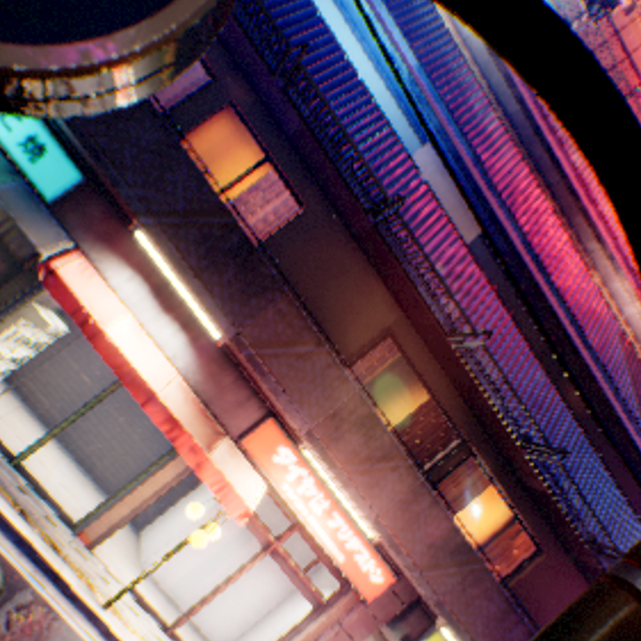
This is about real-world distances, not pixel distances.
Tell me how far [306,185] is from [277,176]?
0.62m

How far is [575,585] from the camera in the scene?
583 inches

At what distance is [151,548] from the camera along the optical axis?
53.4 feet

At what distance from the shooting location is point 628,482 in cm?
1723

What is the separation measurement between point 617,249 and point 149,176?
12.1m

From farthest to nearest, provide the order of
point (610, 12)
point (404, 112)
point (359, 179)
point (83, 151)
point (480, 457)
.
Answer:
point (610, 12)
point (404, 112)
point (480, 457)
point (359, 179)
point (83, 151)

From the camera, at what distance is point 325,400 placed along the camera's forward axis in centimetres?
1226

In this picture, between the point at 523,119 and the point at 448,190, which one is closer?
the point at 448,190

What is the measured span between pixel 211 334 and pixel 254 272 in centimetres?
157

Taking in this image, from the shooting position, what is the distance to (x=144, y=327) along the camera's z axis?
12.7 metres

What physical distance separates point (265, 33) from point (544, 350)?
9.24m

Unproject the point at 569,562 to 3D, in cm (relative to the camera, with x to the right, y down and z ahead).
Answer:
(533, 518, 1478)

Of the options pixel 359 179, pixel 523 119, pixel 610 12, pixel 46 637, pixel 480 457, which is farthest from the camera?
pixel 610 12

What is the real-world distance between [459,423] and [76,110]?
13879 mm

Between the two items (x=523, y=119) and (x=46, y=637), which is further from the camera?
(x=523, y=119)

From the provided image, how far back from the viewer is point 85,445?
59.8 feet

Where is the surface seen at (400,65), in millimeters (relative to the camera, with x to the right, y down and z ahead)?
(1569, -4742, 15114)

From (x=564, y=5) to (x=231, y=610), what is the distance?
60.3ft

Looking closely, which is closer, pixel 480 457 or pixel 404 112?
pixel 480 457

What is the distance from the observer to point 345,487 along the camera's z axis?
485 inches

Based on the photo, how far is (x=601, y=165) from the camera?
1076mm

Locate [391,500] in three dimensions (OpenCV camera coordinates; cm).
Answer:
(126, 321, 1248)

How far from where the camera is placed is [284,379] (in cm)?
1211
